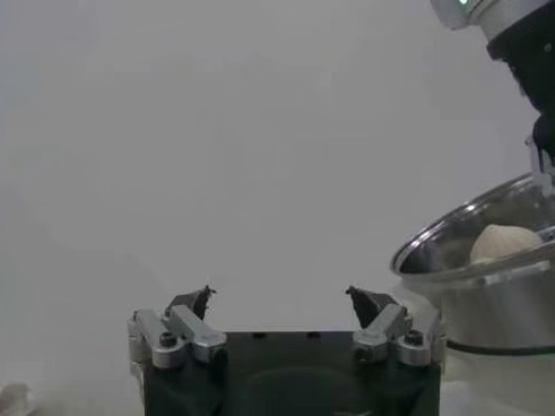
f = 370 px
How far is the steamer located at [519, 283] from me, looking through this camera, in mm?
263 mm
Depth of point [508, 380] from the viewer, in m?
0.294 m
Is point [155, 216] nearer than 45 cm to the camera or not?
no
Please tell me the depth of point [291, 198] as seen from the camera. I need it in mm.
592 mm
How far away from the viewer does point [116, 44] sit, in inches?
22.7 in
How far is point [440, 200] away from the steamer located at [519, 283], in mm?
343 mm
